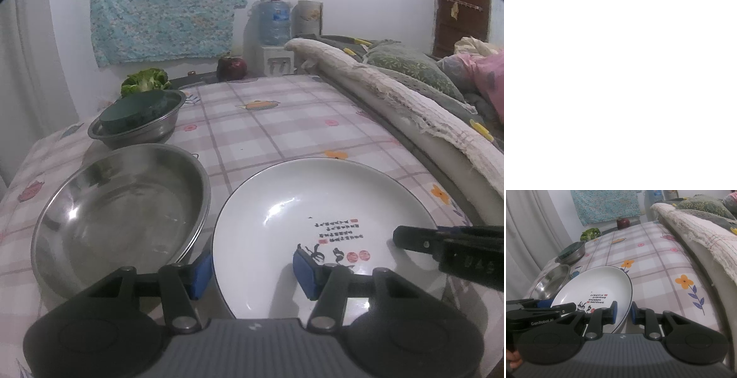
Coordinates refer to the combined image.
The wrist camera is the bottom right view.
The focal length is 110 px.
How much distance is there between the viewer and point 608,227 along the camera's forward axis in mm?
2027

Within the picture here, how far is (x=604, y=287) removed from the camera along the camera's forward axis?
20.0 centimetres

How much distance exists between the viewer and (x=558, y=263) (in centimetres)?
50.4

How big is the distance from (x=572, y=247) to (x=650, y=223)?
40.8cm

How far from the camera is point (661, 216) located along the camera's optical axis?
1.698 ft

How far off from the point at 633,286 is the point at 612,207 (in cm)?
204.8

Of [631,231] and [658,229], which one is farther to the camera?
[631,231]

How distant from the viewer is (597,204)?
1695 millimetres

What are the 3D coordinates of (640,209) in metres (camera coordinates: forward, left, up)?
(1.734, -0.329, 1.298)

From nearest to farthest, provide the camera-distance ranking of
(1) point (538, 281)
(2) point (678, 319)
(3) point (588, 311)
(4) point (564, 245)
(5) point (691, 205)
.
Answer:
(2) point (678, 319), (3) point (588, 311), (5) point (691, 205), (1) point (538, 281), (4) point (564, 245)

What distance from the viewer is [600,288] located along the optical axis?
0.664 feet

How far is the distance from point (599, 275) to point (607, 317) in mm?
134

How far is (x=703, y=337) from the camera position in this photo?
0.142ft

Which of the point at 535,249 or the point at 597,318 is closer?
the point at 597,318

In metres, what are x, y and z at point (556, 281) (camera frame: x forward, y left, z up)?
(0.337, 0.240, -0.012)

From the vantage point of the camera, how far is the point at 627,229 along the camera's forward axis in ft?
1.665

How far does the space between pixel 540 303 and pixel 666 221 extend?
55.4cm
